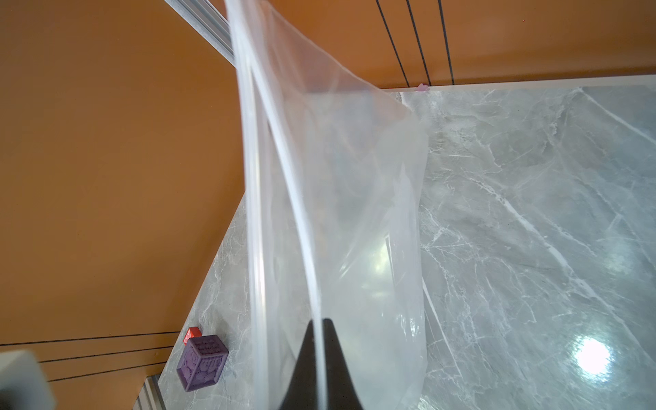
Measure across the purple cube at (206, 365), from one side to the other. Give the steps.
Physical size ≈ 7.6 cm
Edge pixels: (181, 356), (222, 371)
Apparent size = √((222 − 181)² + (371 − 356)²) = 44 px
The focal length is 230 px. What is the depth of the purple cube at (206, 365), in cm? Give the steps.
Distance = focal length × physical size / apparent size = 230 × 7.6 / 44 = 39.7 cm
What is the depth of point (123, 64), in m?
0.393
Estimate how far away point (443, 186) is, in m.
0.303
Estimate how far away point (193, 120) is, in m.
0.486
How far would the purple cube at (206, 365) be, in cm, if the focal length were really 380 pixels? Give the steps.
Distance = focal length × physical size / apparent size = 380 × 7.6 / 44 = 65.6 cm
